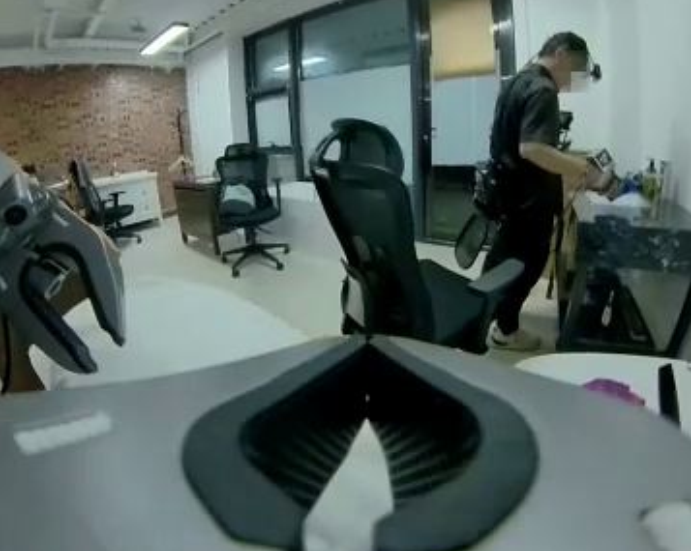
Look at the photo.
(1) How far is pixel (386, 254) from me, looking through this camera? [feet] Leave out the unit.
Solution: 2.6
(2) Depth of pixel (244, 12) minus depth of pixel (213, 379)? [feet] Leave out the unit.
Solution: 8.0
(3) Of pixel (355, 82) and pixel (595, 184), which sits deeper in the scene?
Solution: pixel (355, 82)
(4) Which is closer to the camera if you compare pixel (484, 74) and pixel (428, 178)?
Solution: pixel (484, 74)
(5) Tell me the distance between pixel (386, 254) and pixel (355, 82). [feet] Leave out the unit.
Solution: 8.8
